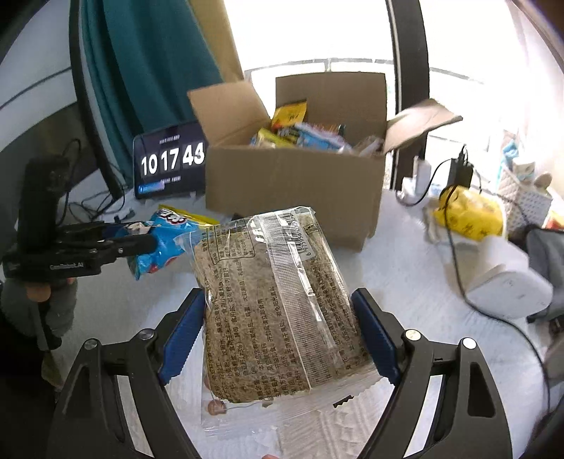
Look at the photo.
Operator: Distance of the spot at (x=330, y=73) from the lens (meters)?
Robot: About 0.379 meters from the camera.
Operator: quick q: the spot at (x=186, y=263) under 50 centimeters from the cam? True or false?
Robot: true
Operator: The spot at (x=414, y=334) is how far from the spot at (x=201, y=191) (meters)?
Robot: Approximately 0.485 meters.
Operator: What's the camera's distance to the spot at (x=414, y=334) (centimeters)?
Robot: I'd estimate 6.8 centimeters.
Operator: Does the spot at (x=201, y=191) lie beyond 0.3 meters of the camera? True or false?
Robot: true
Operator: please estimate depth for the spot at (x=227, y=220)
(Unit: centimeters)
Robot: Depth: 39.5 centimeters.
